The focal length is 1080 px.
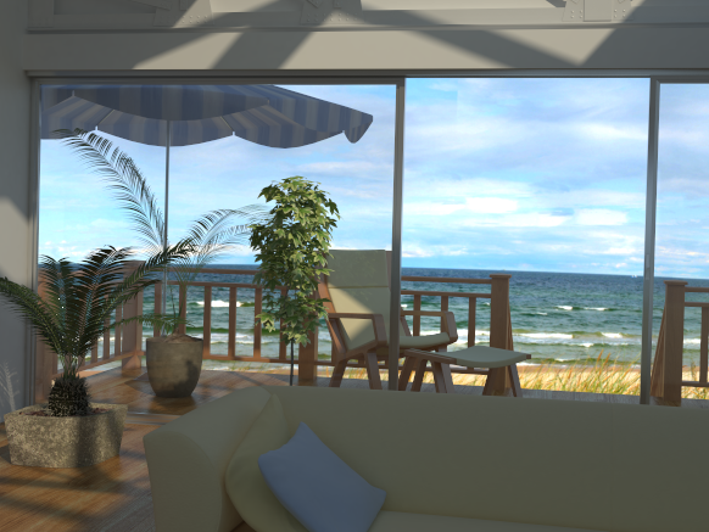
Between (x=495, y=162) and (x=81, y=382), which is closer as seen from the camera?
(x=81, y=382)

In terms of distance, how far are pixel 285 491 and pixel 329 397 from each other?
731mm

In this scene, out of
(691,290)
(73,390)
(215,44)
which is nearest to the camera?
(73,390)

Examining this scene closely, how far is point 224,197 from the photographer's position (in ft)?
19.8

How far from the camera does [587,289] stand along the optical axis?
1208 cm

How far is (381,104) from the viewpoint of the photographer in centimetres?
585

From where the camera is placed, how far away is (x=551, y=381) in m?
12.2

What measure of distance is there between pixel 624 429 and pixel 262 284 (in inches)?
101

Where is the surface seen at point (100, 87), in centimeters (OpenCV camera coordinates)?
(-146, -103, 618)

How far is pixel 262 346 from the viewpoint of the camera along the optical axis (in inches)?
238

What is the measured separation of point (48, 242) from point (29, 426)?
1.54 metres

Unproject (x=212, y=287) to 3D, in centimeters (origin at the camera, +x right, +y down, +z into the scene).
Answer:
(-80, 12, 609)

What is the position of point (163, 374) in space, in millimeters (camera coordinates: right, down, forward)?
(-1087, 617, 6168)

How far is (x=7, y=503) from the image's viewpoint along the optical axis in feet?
14.6

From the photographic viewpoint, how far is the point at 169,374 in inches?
242

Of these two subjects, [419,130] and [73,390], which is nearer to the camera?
[73,390]

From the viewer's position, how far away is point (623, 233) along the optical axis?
39.3ft

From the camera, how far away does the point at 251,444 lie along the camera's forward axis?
9.64 feet

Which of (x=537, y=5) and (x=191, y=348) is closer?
(x=537, y=5)

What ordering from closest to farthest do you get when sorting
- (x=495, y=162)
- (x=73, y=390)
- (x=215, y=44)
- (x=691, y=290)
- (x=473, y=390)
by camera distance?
(x=73, y=390)
(x=691, y=290)
(x=215, y=44)
(x=473, y=390)
(x=495, y=162)

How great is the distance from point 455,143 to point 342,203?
648cm

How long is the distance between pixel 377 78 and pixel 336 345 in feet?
4.83

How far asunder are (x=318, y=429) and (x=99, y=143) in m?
3.34
